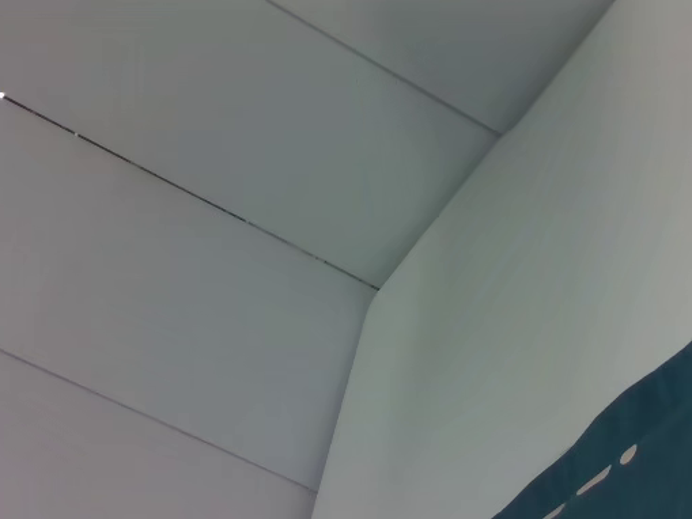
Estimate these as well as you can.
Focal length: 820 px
depth of the spot at column 291, row 30 - 1060 mm
closer one (the spot at column 74, row 141, the spot at column 178, row 12) - The spot at column 178, row 12
sensor-to-spot at column 362, row 307 distance - 1324 mm
the spot at column 307, row 420 depth estimate - 1173 mm
the spot at column 241, row 480 z distance from camera - 1084 mm
